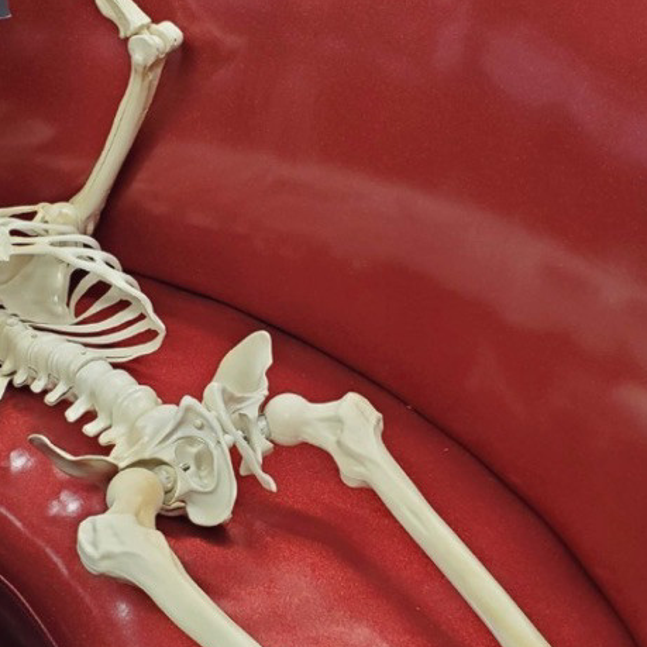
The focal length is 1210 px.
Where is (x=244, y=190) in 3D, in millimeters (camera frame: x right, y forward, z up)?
(-90, 1375, 150)

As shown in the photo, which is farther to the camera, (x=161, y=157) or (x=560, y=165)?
(x=161, y=157)

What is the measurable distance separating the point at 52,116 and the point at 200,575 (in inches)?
26.8

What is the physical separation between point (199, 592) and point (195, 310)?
0.54 meters

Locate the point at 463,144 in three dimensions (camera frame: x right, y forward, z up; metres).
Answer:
(0.13, 1.17, 0.17)

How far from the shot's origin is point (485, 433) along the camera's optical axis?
120cm

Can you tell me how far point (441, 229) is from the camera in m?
1.19

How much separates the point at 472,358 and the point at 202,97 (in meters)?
0.46

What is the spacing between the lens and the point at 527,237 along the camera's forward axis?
3.66 ft

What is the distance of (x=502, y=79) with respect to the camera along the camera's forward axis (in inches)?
44.8

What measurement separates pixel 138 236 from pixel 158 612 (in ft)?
1.89

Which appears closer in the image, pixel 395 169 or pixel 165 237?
pixel 395 169

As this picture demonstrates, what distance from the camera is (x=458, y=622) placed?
1053 millimetres

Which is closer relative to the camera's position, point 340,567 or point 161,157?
point 340,567

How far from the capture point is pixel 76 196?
1.47 m

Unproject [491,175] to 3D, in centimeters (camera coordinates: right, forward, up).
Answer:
(16, 115, 14)

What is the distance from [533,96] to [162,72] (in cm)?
49

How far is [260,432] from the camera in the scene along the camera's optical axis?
1.13m

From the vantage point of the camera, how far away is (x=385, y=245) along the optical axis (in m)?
1.25

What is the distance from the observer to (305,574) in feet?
3.57

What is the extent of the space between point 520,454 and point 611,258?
0.22 meters
